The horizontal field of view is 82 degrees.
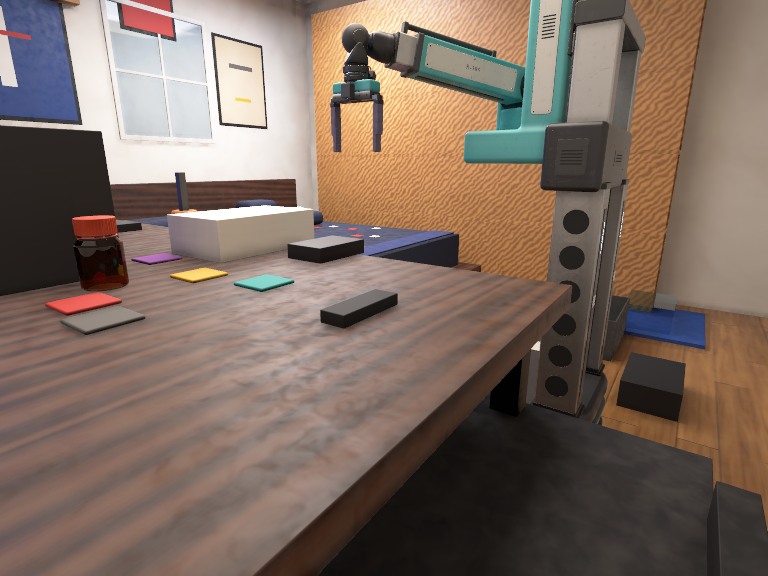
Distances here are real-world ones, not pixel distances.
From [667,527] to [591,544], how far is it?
126 mm

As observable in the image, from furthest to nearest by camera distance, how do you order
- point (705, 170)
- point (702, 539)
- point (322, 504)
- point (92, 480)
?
point (705, 170) > point (702, 539) > point (92, 480) > point (322, 504)

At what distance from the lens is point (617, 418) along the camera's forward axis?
5.820ft

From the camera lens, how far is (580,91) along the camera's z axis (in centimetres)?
109.5

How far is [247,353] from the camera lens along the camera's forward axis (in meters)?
0.585

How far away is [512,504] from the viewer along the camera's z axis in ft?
2.217

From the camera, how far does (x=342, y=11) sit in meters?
3.809

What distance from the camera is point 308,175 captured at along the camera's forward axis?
495.5 centimetres

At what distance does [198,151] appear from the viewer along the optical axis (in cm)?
383.6

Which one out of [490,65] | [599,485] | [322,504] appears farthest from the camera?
[490,65]

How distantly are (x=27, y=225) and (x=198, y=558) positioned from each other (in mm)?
862

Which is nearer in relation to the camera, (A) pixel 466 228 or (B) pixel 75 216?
(B) pixel 75 216

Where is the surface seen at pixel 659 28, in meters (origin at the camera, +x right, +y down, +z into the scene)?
(1.630, -1.535, 2.604)

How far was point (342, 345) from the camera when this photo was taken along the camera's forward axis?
61.1 cm

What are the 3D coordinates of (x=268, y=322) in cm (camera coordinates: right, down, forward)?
(-18.4, 5.5, 70.0)

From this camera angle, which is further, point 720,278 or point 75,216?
point 720,278

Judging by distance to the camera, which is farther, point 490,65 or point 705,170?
point 705,170

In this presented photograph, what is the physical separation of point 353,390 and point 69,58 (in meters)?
3.645

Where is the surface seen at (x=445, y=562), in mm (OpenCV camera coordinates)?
(81, 360, 577)

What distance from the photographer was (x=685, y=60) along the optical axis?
8.426 ft

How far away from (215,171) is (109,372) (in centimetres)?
385.1

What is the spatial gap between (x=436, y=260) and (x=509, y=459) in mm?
2377

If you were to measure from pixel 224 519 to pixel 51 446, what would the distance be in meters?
0.201
